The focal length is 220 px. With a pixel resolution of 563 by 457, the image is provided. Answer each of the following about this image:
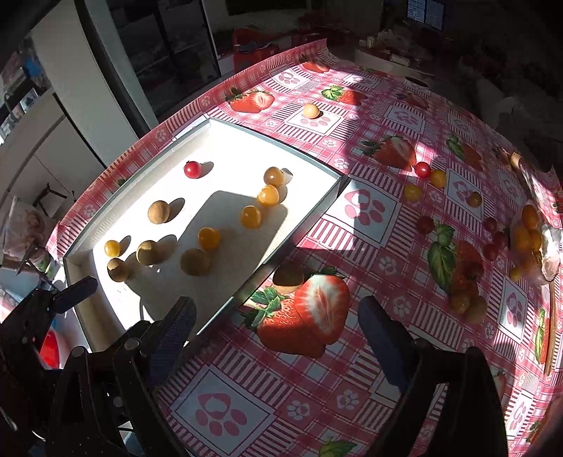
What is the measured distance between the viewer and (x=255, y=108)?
32.1 centimetres

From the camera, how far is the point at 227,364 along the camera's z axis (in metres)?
0.155

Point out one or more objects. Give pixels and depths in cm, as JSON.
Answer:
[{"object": "white tray", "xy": [225, 306], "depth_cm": 14.5}, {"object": "tablecloth", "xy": [369, 218], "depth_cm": 20.6}, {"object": "brown longan", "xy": [289, 275], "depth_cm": 18.6}]

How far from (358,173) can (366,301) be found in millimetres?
182

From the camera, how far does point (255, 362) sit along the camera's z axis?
0.155 metres

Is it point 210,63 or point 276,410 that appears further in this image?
point 210,63

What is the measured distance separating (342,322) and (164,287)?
0.545ft

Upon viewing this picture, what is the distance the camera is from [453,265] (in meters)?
0.170

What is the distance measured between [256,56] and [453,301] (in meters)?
2.147

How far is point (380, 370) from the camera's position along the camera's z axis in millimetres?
140

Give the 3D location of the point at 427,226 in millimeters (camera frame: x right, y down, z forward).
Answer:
(154, -14, 180)

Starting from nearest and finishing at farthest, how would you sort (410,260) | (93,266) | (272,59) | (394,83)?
(410,260), (93,266), (272,59), (394,83)

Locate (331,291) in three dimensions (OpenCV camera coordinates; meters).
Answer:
(0.047, 0.044, 0.177)

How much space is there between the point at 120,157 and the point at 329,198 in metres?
0.268

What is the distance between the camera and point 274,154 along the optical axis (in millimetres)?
230

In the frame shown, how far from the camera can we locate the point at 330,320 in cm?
16.6

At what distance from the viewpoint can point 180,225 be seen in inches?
8.55

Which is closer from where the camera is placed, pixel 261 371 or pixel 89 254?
pixel 261 371
